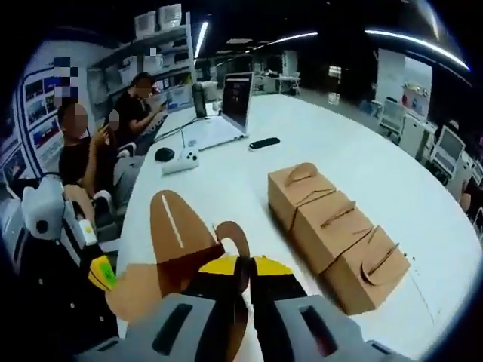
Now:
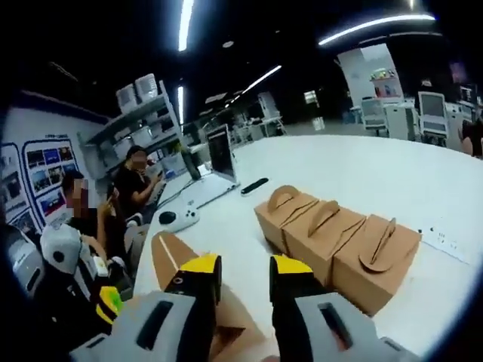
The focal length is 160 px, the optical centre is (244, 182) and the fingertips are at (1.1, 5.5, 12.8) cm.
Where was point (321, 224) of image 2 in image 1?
[335, 218]
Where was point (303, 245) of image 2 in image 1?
[314, 233]
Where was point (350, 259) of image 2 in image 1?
[353, 263]
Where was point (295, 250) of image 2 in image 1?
[300, 232]
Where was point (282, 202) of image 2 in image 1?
[300, 178]
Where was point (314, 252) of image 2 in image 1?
[323, 243]
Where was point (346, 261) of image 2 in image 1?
[349, 263]
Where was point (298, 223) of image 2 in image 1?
[314, 209]
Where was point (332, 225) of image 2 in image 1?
[344, 223]
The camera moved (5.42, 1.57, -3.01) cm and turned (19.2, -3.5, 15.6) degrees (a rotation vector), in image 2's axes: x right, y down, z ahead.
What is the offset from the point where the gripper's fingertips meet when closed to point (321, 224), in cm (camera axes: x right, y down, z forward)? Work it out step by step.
Match in image 1: (335, 218)
Lens distortion: too large to triangulate
Depth by eye ≈ 20.3 cm
Right of the camera ≈ 11.0 cm
Down from the camera ≈ 6.0 cm
From the fingertips = (right, down, depth) − fingertips = (11.0, 6.0, 20.3) − (1.1, 5.5, 12.8) = (9.9, 0.5, 7.5) cm
Between the fingers? no
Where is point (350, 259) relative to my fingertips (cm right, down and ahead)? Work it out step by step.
Match in image 1: (353, 263)
Lens distortion: too large to triangulate
Depth by eye ≈ 13.3 cm
Right of the camera ≈ 11.7 cm
Down from the camera ≈ 8.7 cm
From the fingertips = (right, down, depth) − fingertips = (11.7, 8.7, 13.3) − (1.1, 5.5, 12.8) = (10.6, 3.2, 0.5) cm
Between the fingers? no
